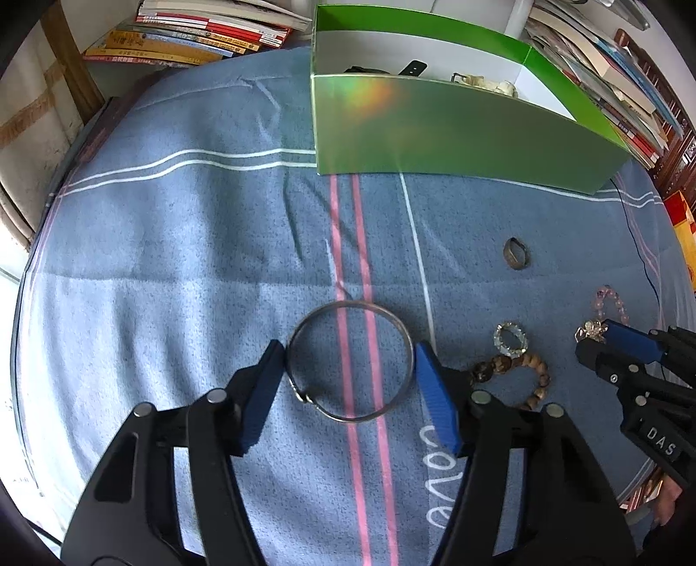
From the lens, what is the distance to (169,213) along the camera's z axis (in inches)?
5.92

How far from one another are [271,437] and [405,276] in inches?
4.24

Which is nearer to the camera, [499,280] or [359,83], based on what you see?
[359,83]

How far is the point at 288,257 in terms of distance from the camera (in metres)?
0.14

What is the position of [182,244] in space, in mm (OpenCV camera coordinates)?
(-102, -20, 142)

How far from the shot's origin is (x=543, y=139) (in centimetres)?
12.5

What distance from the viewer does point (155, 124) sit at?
190 millimetres

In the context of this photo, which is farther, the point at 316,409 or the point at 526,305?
the point at 526,305

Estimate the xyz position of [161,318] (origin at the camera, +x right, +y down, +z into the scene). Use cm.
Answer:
(-10.7, 2.4, 12.6)

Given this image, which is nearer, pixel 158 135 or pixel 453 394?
pixel 453 394

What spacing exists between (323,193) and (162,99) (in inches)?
10.56

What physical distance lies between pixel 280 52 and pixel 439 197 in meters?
0.27

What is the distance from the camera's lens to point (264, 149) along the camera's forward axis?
0.564 ft

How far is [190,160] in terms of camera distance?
16.4cm

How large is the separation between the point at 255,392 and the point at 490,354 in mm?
117

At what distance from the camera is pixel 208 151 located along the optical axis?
0.554 ft

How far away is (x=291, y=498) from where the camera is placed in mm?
96

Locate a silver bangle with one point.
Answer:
[348,303]

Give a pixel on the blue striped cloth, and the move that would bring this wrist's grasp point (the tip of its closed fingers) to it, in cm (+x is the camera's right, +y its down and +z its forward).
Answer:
[195,270], offset (-8.7, -3.8, 0.6)
